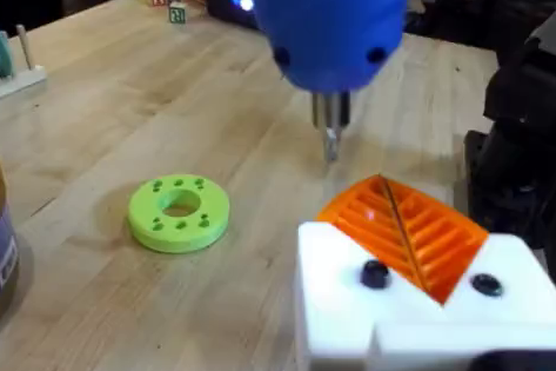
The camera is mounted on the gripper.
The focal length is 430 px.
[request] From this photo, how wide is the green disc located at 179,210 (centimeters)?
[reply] Approx. 8.5 centimeters.
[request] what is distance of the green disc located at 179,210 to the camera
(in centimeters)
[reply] Approx. 39.9 centimeters.
